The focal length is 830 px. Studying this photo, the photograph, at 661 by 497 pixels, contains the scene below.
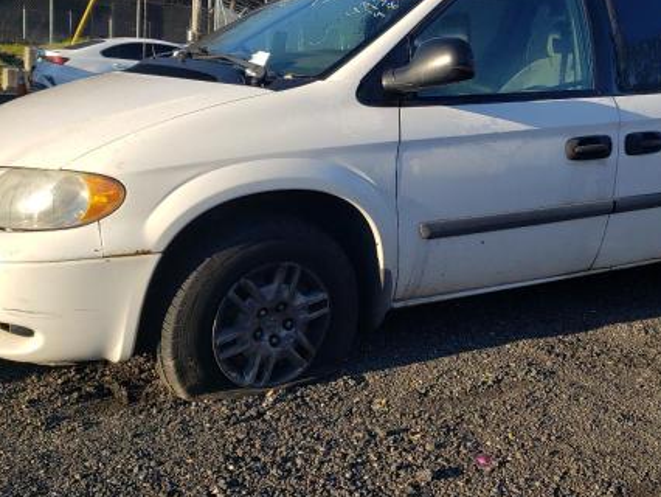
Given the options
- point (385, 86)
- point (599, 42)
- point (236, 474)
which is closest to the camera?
point (236, 474)

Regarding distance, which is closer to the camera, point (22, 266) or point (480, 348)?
point (22, 266)

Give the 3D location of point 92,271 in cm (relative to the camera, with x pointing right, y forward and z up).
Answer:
(-81, 289, -7)

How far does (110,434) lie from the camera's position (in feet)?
9.73

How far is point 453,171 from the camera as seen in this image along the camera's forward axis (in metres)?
3.41

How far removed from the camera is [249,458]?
9.23ft

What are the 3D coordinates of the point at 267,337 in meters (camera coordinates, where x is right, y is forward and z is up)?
(-0.24, 3.26, -0.34)

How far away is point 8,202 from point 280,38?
148 cm

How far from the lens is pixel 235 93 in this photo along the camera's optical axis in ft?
10.4

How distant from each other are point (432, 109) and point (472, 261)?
0.70 m

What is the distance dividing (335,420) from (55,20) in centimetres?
2974

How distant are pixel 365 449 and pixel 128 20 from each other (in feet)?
105

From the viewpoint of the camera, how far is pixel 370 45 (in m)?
3.35

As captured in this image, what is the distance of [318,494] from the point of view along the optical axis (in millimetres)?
2624

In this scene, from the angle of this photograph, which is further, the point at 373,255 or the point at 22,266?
the point at 373,255

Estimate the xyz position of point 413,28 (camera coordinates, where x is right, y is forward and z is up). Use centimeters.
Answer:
(34, 339, 91)

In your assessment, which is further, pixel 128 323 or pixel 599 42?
pixel 599 42

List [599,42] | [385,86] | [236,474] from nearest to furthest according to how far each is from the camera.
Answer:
[236,474] → [385,86] → [599,42]

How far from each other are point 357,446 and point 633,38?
8.08ft

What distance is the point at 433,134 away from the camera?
3.35 metres

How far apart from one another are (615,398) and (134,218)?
2035 millimetres

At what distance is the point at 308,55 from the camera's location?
3509mm

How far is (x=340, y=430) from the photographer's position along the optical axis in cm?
302
